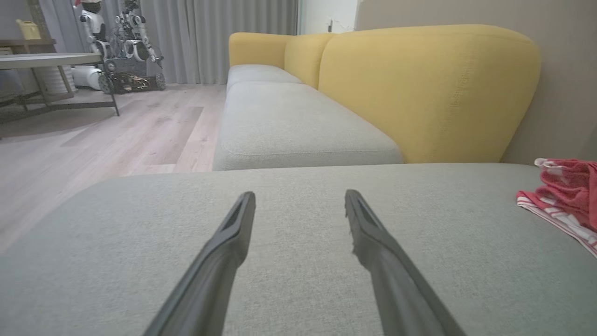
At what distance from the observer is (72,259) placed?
23.6 cm

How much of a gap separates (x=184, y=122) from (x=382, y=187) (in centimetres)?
177.7

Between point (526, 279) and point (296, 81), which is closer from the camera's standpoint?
point (526, 279)

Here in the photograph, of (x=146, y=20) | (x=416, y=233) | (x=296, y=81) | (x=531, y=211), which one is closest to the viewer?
(x=416, y=233)

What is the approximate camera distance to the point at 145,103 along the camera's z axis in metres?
2.196

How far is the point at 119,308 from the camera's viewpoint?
0.631 ft

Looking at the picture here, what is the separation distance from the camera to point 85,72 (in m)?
2.504

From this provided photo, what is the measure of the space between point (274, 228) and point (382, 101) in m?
0.752

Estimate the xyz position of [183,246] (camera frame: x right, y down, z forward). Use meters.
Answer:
(-0.130, 0.077, 0.254)

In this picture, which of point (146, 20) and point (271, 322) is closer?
point (271, 322)

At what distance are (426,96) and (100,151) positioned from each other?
160.3 centimetres

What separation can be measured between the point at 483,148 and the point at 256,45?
99.65 inches

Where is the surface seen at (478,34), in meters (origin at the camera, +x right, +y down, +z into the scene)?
(0.453, -0.362, 0.548)

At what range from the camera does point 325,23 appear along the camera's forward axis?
2172 millimetres

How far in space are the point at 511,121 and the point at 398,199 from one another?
58.1 cm

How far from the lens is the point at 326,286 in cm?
22.0

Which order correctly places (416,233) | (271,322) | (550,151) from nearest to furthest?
(271,322)
(416,233)
(550,151)

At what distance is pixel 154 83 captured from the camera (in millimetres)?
2704

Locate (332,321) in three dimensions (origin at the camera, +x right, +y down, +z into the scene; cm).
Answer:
(2.9, 12.4, 19.4)

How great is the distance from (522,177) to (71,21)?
14.391 feet

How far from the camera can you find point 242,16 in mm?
3050

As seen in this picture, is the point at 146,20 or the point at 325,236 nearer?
the point at 325,236

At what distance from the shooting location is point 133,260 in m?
0.237
